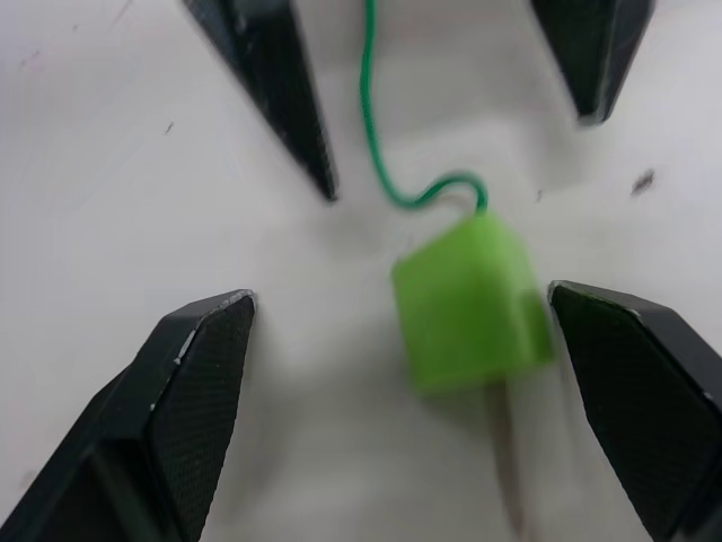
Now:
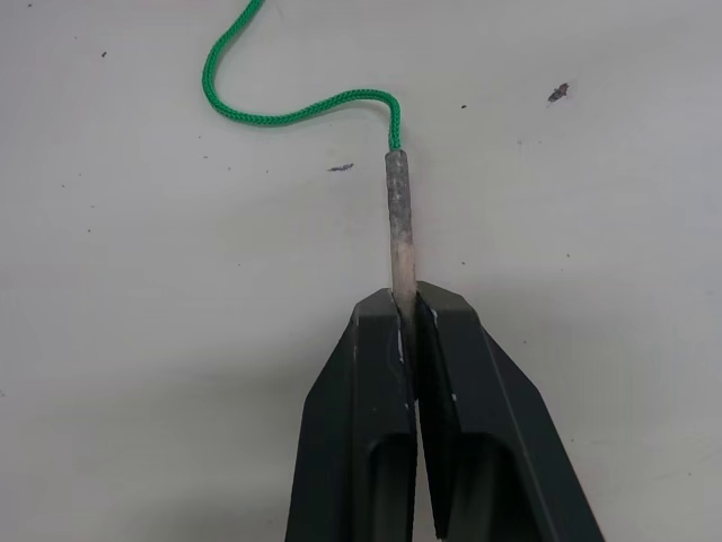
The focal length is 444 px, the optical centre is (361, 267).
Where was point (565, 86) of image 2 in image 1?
[647, 178]
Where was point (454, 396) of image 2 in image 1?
on the gripper
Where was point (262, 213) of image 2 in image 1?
[325, 311]
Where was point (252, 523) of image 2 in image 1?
out of view
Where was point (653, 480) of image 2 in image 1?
out of view
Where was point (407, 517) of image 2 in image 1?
on the gripper
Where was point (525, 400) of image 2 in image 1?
on the gripper
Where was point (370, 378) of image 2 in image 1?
on the gripper
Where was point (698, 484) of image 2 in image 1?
out of view
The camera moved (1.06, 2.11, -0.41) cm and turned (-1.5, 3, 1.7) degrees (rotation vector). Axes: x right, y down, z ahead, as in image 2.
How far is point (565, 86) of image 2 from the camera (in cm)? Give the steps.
Same point in image 1: (647, 178)
Lens distortion: small
With the camera's turn undone = (647, 178) rotated by (1.5, -3, -1.7) degrees = (614, 161)
Disparity in y = 161 - 86 = 75 px
Pixels from centre = 161 - 267 = -106 px
Depth = (focal length · move down - pixels from centre · move ahead) / disparity = (444 · 2.11 - (-106) · (-0.41)) / 75 = (936.84 - 43.46) / 75 = 893.38 / 75 = 11.9 cm
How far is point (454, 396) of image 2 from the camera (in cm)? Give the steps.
Same point in image 1: it moves with the camera, so can't triangulate
Estimated depth ≈ 6.3 cm
